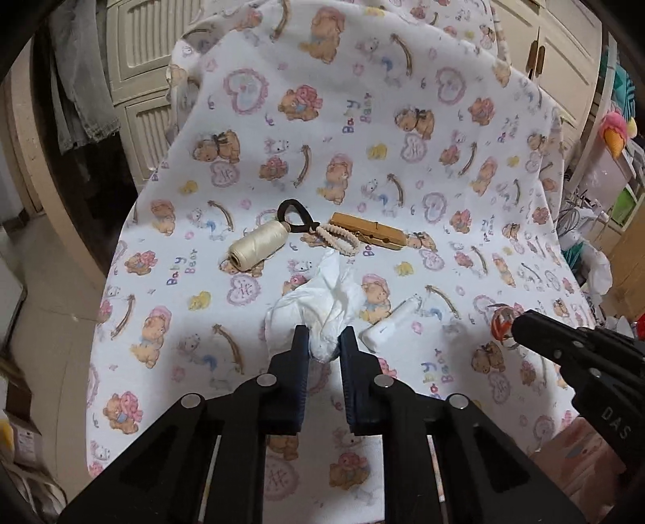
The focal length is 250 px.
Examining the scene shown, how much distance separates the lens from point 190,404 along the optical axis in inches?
2.51

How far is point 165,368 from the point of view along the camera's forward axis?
0.421 feet

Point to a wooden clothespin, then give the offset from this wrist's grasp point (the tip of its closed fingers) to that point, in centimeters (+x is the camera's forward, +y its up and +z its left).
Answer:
(369, 236), offset (8.6, 6.4, -4.3)

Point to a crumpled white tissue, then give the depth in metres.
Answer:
(323, 306), 0.123 metres

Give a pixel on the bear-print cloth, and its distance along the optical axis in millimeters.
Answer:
(403, 121), 175 millimeters

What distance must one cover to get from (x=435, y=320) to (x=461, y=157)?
0.160 metres

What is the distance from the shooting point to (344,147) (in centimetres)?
19.2

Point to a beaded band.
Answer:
(339, 240)

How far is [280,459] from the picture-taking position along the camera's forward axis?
0.104m

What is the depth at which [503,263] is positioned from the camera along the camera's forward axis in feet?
0.750

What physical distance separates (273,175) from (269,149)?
25 mm

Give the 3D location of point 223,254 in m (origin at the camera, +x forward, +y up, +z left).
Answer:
(0.196, 0.012, 0.082)

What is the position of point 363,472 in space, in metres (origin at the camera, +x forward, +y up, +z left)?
(0.102, -0.114, -0.023)

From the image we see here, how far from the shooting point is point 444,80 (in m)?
0.142

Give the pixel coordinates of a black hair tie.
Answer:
(294, 215)

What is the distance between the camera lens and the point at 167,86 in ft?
0.962

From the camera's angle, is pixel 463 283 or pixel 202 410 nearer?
pixel 202 410

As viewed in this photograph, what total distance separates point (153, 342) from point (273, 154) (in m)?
0.167

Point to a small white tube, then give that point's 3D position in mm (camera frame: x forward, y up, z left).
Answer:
(389, 324), at (163, -38, -47)

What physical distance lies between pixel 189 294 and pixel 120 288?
7.0 cm

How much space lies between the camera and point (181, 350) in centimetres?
13.9

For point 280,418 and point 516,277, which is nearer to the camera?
point 280,418

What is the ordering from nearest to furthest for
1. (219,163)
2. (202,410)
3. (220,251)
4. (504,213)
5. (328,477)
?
(202,410)
(328,477)
(219,163)
(220,251)
(504,213)
